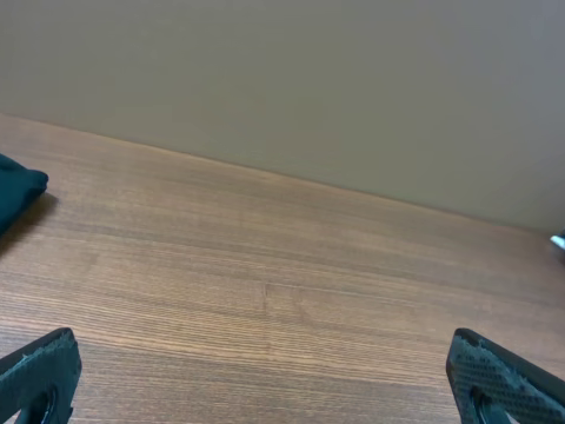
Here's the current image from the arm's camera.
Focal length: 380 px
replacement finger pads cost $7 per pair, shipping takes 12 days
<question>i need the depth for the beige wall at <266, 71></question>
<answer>About 21.4 inches</answer>
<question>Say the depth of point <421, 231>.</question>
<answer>About 23.8 inches</answer>
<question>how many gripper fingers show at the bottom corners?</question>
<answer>two gripper fingers</answer>
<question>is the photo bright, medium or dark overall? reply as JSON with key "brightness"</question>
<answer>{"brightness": "medium"}</answer>
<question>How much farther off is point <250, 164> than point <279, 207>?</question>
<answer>About 3.5 inches</answer>
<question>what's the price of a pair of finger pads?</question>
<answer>A pair of finger pads costs $7.</answer>
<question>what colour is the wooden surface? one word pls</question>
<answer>Brown</answer>
